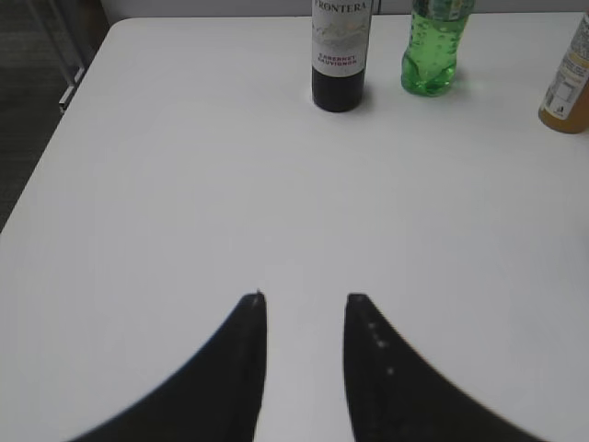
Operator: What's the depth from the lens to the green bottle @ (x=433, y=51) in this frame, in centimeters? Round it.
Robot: The depth is 54 cm.
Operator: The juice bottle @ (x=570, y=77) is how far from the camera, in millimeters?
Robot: It's about 482 mm away.
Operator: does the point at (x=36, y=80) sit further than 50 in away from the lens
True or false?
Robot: True
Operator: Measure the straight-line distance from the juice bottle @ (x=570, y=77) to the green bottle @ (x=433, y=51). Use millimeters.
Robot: Approximately 148 mm.
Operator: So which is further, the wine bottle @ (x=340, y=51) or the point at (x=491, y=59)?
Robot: The point at (x=491, y=59), it's more distant.
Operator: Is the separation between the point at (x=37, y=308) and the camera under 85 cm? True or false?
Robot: True
